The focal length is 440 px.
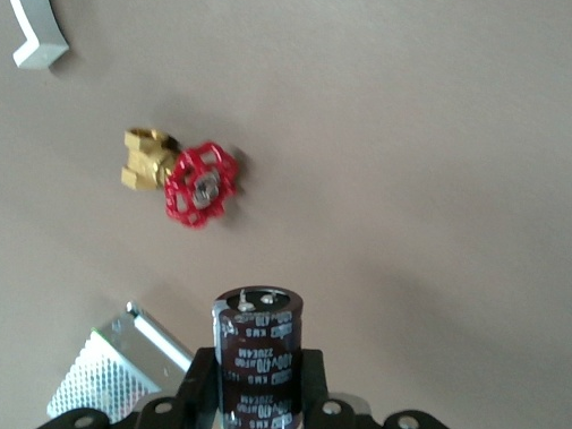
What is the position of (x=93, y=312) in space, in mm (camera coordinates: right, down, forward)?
(-157, 80, 354)

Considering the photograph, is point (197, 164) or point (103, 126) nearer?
point (197, 164)

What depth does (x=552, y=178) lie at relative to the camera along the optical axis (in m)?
0.222

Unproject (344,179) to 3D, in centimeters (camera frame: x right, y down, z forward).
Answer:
(3.4, -2.0, 25.6)

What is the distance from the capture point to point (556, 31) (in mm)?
204

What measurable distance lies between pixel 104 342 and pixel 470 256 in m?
0.247

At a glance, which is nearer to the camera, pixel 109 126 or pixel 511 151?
pixel 511 151

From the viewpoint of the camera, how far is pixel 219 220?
0.291 m

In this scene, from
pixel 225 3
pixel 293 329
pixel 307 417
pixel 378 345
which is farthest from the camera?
pixel 378 345

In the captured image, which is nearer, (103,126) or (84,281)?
(103,126)

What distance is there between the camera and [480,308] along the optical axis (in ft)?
0.827

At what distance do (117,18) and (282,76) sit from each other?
0.114 m

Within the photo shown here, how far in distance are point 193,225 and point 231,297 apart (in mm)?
116

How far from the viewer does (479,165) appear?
9.09 inches

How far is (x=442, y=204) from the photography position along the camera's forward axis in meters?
0.242

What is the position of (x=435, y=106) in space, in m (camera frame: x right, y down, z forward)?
(0.078, -0.056, 0.230)

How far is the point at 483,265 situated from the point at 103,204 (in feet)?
0.842

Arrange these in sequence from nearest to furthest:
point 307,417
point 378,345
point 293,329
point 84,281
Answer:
point 307,417 < point 293,329 < point 378,345 < point 84,281

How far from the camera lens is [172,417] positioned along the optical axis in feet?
0.367

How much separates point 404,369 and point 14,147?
324mm

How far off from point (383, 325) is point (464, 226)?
0.080 m

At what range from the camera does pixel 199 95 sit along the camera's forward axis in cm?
27.0

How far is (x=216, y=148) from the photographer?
0.247 m
